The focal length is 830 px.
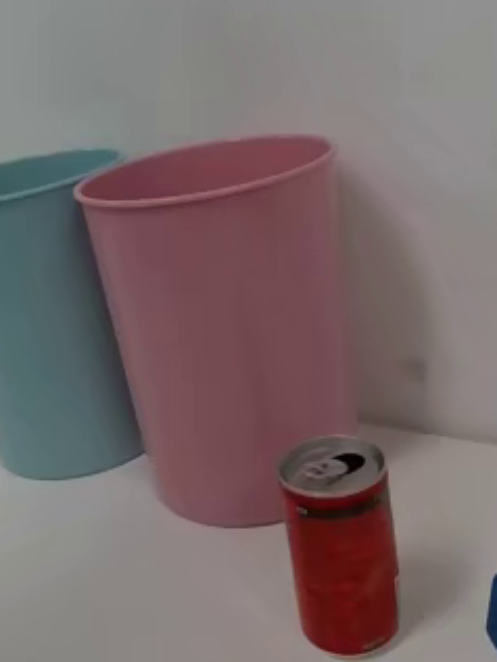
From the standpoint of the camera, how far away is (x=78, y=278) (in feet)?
1.838

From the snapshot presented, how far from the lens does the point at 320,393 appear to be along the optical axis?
52.0cm

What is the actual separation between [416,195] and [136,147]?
0.758ft

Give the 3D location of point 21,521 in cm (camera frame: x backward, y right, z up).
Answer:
(-57.1, -16.2, -13.6)

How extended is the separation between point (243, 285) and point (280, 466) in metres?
0.115

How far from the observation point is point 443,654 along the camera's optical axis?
41.1 cm

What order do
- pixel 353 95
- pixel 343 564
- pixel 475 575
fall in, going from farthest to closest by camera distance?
pixel 353 95 > pixel 475 575 > pixel 343 564

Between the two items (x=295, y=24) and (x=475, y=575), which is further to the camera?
(x=295, y=24)

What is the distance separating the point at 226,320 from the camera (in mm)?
481

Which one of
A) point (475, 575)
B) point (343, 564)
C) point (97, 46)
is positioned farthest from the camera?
point (97, 46)

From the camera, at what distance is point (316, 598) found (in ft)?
1.333

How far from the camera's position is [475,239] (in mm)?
540

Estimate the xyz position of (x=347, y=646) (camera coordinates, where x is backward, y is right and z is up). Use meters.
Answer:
(-0.410, 0.050, -0.159)

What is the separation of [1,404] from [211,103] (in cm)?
26.8

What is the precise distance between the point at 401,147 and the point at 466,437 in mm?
211

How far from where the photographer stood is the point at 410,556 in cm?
48.5

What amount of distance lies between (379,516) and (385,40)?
29.7 centimetres

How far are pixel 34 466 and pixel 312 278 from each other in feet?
0.885

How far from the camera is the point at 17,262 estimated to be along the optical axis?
1.783ft

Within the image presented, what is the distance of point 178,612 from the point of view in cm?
46.4

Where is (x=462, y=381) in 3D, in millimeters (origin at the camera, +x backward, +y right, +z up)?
(-583, 148, -36)

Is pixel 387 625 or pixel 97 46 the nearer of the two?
pixel 387 625

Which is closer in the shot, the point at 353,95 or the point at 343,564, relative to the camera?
the point at 343,564
